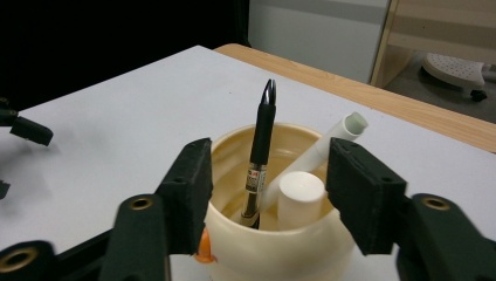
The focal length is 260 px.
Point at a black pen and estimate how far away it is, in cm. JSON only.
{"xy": [254, 178], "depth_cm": 15.0}
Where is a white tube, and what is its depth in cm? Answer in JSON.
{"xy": [346, 130], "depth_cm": 10.9}
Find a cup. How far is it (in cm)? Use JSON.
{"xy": [266, 254], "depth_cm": 11.0}
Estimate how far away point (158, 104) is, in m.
0.395
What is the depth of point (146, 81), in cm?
46.3
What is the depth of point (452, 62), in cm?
148.8
